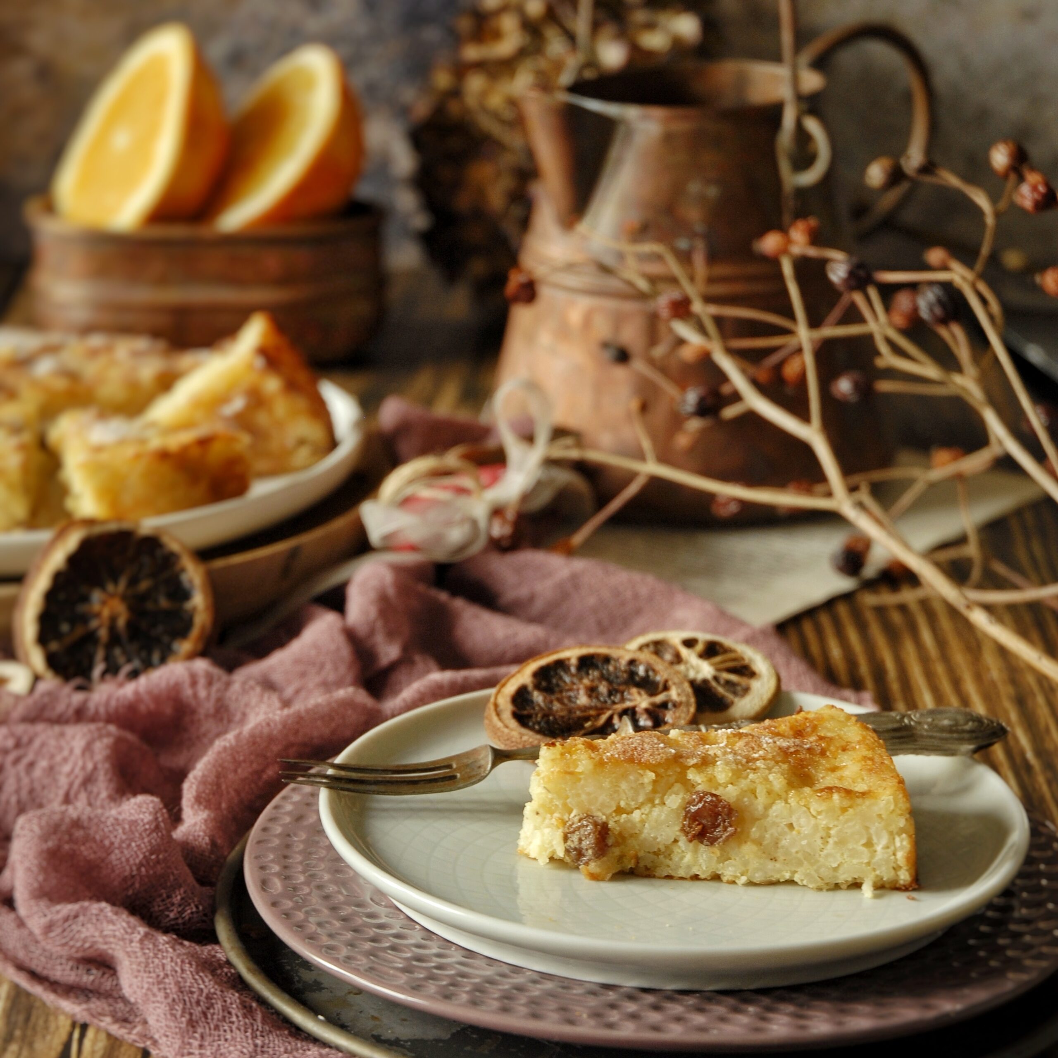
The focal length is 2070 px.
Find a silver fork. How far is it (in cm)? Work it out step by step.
Pixel: (491, 756)
Opposite edges: (284, 778), (1004, 725)
Size in pixels = √((1004 − 284)² + (778 − 725)²) = 722 px
Physical size ≈ 18.0 cm
Depth = focal length × physical size ÷ size in pixels = 2070 × 18.0 ÷ 722 = 51.6 cm
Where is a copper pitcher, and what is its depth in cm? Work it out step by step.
Pixel: (709, 219)
Opposite edges: (658, 511), (688, 67)
Size in pixels = √((688 − 658)² + (511 − 67)²) = 445 px
Physical size ≈ 16.5 cm
Depth = focal length × physical size ÷ size in pixels = 2070 × 16.5 ÷ 445 = 76.8 cm
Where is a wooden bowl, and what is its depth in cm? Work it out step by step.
Pixel: (213, 278)
Opposite edges: (32, 275), (381, 284)
Size in pixels = √((381 − 32)² + (284 − 275)²) = 349 px
Physical size ≈ 17.1 cm
Depth = focal length × physical size ÷ size in pixels = 2070 × 17.1 ÷ 349 = 101.4 cm
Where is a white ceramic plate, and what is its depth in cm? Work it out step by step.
Pixel: (658, 913)
Opposite edges: (330, 839), (997, 892)
Size in pixels = √((997 − 330)² + (892 − 839)²) = 669 px
Physical size ≈ 15.2 cm
Depth = focal length × physical size ÷ size in pixels = 2070 × 15.2 ÷ 669 = 47.0 cm
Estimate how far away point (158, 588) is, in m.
0.633
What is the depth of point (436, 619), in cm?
67.6
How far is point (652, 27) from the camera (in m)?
1.020
